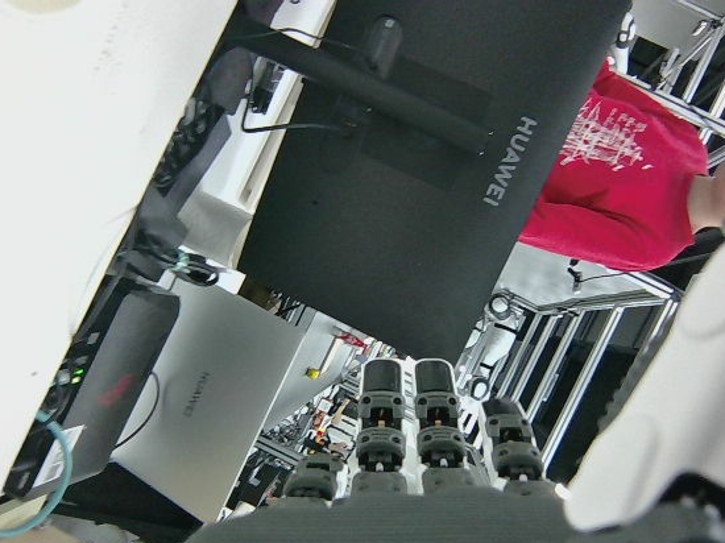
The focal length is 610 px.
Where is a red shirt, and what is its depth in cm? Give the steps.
Pixel: (612, 203)
Edge pixels: (595, 261), (668, 110)
Apparent size = √((668 − 595)² + (261 − 110)²) = 168 px
Physical size ≈ 37.6 cm
Distance = focal length × physical size / apparent size = 610 × 37.6 / 168 = 136.5 cm
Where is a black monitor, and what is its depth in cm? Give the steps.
Pixel: (392, 214)
Edge pixels: (245, 45), (539, 188)
Apparent size = √((539 − 245)² + (188 − 45)²) = 327 px
Physical size ≈ 35.3 cm
Distance = focal length × physical size / apparent size = 610 × 35.3 / 327 = 65.9 cm
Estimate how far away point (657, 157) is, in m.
1.27
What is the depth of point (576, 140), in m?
1.29
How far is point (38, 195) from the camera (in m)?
0.42
